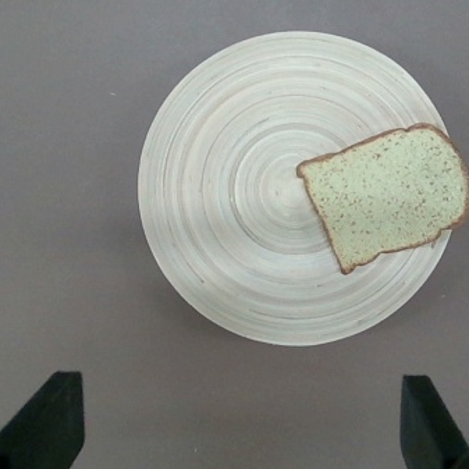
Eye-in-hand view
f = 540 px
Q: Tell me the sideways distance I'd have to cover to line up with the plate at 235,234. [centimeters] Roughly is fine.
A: That's 3 centimeters to the left.
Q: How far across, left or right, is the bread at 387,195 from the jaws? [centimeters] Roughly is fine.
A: Best guess: 11 centimeters to the right.
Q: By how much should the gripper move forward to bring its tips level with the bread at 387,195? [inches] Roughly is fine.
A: Roughly 13 inches.
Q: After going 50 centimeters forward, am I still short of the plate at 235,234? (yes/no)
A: no
